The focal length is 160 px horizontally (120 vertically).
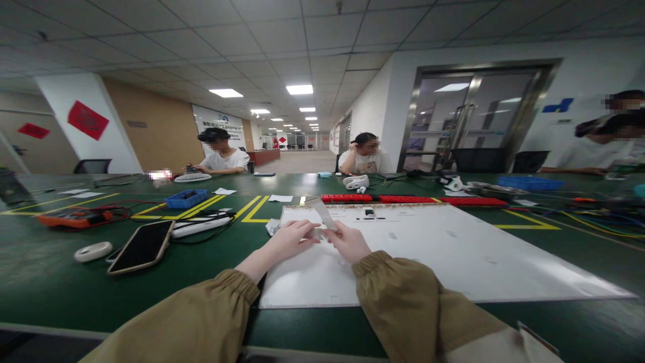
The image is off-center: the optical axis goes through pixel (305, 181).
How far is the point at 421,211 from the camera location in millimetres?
564

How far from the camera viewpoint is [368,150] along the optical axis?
130.1 cm

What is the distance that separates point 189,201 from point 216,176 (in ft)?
2.335

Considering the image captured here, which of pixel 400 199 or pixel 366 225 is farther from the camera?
pixel 400 199

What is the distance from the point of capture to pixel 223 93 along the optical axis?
4.186 meters

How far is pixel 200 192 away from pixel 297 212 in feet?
1.669

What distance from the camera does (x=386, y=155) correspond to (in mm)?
1407

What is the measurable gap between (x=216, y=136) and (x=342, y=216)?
1.489 metres

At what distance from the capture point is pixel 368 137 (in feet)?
4.232

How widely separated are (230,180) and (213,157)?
0.471 m

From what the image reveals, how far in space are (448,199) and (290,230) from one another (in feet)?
2.106

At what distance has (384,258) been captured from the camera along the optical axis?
0.279 metres

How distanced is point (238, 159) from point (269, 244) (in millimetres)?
1501

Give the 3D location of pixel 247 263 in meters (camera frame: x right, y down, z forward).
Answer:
(-0.104, 0.196, 0.292)

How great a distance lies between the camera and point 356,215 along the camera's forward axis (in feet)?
1.820

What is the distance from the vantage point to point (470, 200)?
24.18 inches

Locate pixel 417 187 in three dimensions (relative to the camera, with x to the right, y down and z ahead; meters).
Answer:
(0.695, 0.046, 1.000)

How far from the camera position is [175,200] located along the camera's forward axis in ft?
2.135

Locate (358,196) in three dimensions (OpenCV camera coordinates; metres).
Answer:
(0.214, 0.080, 0.650)
